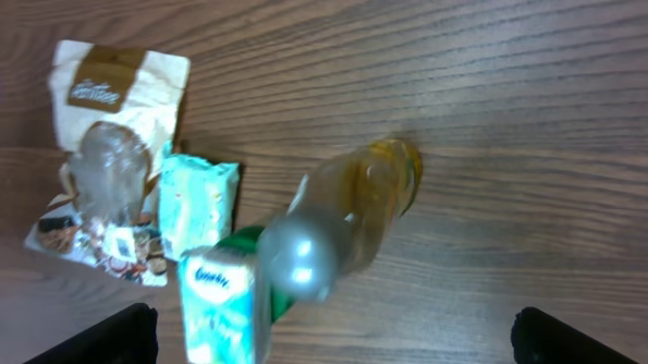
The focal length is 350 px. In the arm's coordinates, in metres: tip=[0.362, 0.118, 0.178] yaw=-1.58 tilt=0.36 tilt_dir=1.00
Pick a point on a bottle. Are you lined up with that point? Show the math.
Bottle: at (320, 241)
Going straight down, the gripper lands at: (421, 187)
Gap right in the image ≈ -0.016 m
Gap up in the image ≈ 0.013 m, after correcting for the viewing angle (in raw pixels, the point is below the landing spot)
Image right, in the arm's axes = (cos(yaw), sin(yaw)) = (cos(-1.58), sin(-1.58)) = (-0.009, -1.000)
Image up, in the arm's axes = (-sin(yaw), cos(yaw)) = (1.000, -0.009)
Move = gap right * image right + gap up * image up = -0.016 * (-0.009, -1.000) + 0.013 * (1.000, -0.009) = (0.013, 0.016) m
Target = tip + move = (0.362, 0.118) + (0.013, 0.016) = (0.375, 0.134) m
Length of the move = sqrt(0.013^2 + 0.016^2) = 0.021 m
Lined up (within 0.02 m)? 0.021 >= 0.02, so no
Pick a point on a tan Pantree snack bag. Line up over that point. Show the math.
Tan Pantree snack bag: at (117, 86)
Going straight down, the gripper lands at: (421, 187)
Gap right in the image ≈ -0.267 m
Gap up in the image ≈ 0.076 m
Image right, in the arm's axes = (cos(yaw), sin(yaw)) = (cos(-1.58), sin(-1.58)) = (-0.009, -1.000)
Image up, in the arm's axes = (-sin(yaw), cos(yaw)) = (1.000, -0.009)
Move = gap right * image right + gap up * image up = -0.267 * (-0.009, -1.000) + 0.076 * (1.000, -0.009) = (0.078, 0.266) m
Target = tip + move = (0.362, 0.118) + (0.078, 0.266) = (0.440, 0.384) m
Length of the move = sqrt(0.078^2 + 0.266^2) = 0.277 m
Lined up to begin with (within 0.02 m)? 0.277 >= 0.02, so no
